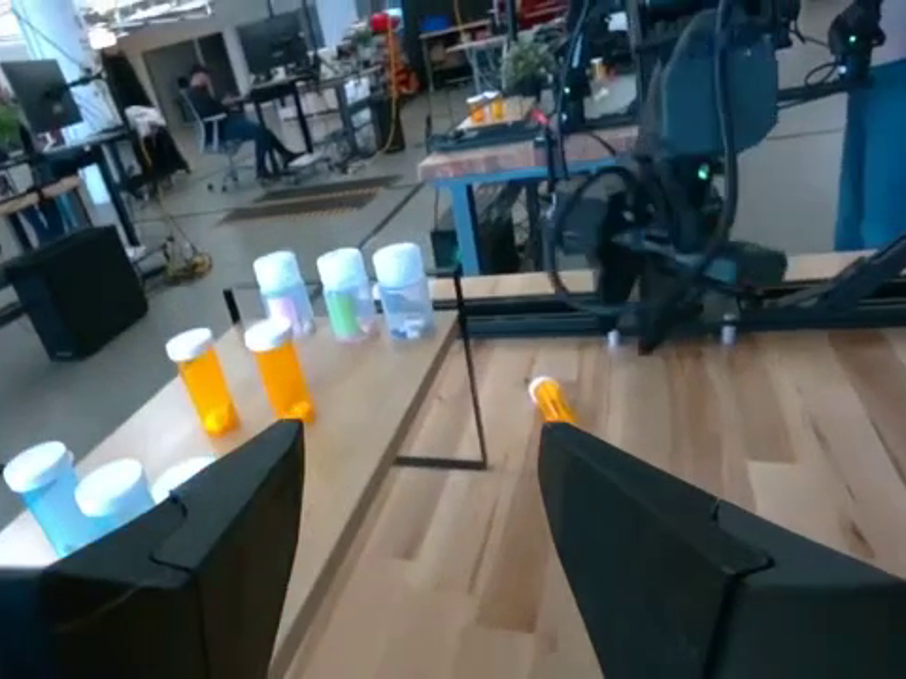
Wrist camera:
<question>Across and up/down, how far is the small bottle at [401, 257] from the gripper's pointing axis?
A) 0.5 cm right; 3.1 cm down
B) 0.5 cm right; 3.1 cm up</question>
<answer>A</answer>
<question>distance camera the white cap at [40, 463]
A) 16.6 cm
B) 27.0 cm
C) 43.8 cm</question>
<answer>B</answer>
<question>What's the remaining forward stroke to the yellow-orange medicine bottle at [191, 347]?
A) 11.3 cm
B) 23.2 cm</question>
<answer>B</answer>
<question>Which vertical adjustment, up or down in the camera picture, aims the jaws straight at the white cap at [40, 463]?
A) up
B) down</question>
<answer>B</answer>
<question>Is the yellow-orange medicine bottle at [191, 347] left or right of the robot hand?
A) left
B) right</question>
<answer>A</answer>
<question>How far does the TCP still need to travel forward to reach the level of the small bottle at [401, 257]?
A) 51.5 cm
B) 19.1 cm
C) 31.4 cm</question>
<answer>C</answer>
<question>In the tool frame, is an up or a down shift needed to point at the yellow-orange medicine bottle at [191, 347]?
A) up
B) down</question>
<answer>B</answer>
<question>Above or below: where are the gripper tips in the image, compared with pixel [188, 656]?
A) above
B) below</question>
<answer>A</answer>
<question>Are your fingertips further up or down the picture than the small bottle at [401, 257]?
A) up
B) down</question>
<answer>B</answer>
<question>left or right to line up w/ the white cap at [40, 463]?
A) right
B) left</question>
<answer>B</answer>
